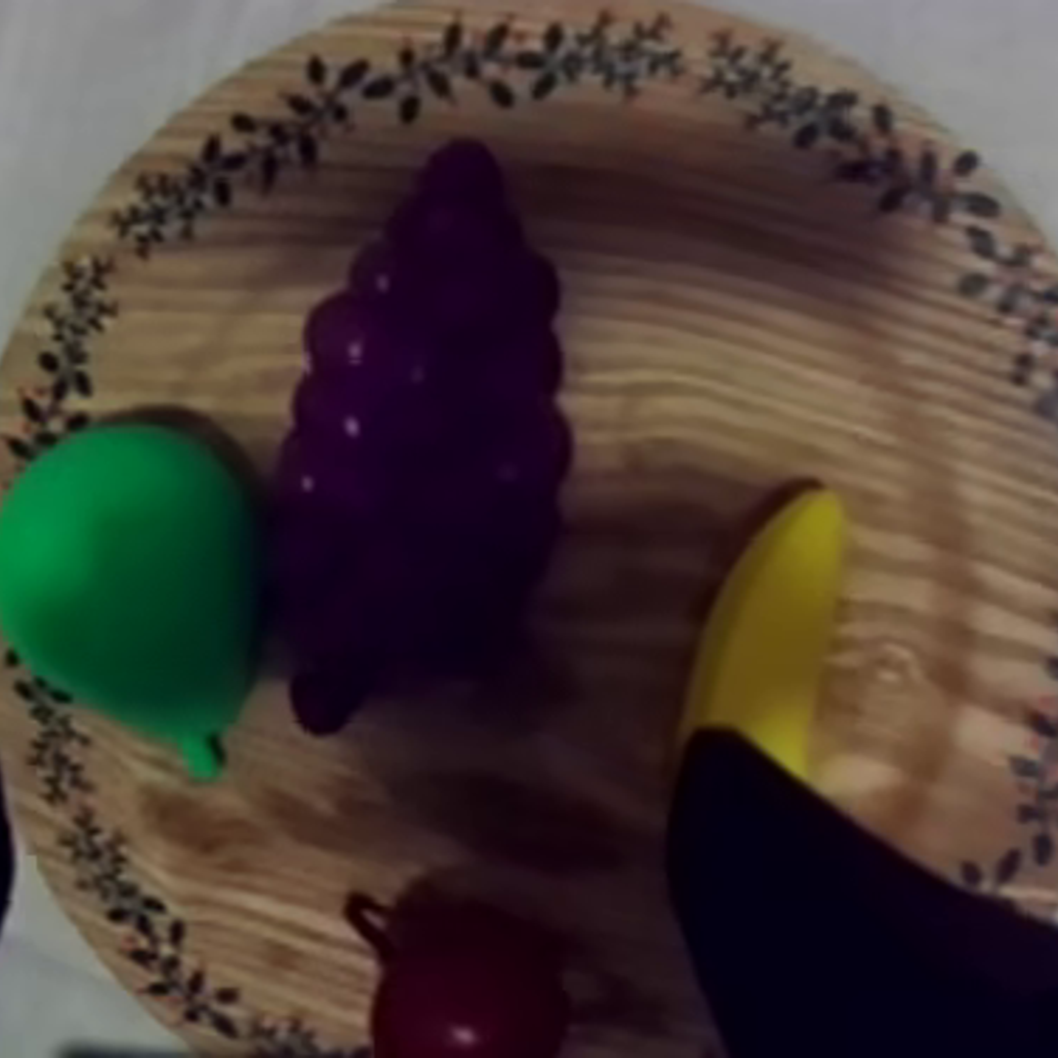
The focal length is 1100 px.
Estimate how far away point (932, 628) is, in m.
0.233
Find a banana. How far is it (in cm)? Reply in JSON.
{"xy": [772, 634], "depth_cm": 21.9}
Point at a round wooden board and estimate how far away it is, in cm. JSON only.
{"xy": [927, 423], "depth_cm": 22.9}
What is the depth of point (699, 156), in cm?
23.6
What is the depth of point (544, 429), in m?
0.226
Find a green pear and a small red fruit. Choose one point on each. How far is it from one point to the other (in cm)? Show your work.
Green pear: at (125, 578), depth ≈ 23.0 cm
Small red fruit: at (462, 980), depth ≈ 23.0 cm
Difference across the image ≈ 11.6 cm
Depth difference = 23.0 - 23.0 = 0.0 cm
Straight-line distance = √(difference across the image² + depth difference²) = √(11.6² + 0.0²) = 11.6 cm
